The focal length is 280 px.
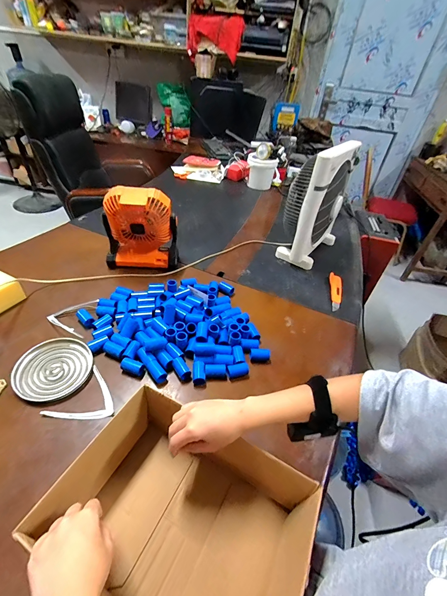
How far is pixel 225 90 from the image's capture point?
188.7cm

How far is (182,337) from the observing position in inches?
25.52

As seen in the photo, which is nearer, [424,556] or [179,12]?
[424,556]

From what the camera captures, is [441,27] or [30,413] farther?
[441,27]

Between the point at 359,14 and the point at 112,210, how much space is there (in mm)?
1787

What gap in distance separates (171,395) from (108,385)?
0.131 m

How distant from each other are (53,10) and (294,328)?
8.974 feet

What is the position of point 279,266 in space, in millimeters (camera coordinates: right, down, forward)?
(203, -114, 1010)

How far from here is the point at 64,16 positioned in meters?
1.957

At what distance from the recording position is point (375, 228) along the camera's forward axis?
1.338 metres

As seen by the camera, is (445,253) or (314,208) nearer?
(314,208)

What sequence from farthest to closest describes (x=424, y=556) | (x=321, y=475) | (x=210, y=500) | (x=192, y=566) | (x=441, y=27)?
(x=441, y=27), (x=321, y=475), (x=210, y=500), (x=192, y=566), (x=424, y=556)

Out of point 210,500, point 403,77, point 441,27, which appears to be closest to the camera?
point 210,500

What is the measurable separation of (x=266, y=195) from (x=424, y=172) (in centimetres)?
132.7

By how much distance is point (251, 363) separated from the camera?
0.647 m

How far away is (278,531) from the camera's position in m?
0.404

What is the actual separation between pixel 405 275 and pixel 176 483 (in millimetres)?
2515

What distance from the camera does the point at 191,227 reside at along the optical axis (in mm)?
1135

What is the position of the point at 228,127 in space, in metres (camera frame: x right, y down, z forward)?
(0.038, -1.270, 2.079)

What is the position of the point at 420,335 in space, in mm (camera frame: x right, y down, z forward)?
(1003, 189, 1427)

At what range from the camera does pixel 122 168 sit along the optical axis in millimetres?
1988

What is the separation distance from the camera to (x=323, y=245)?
3.727ft

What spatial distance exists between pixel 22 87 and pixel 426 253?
8.610ft
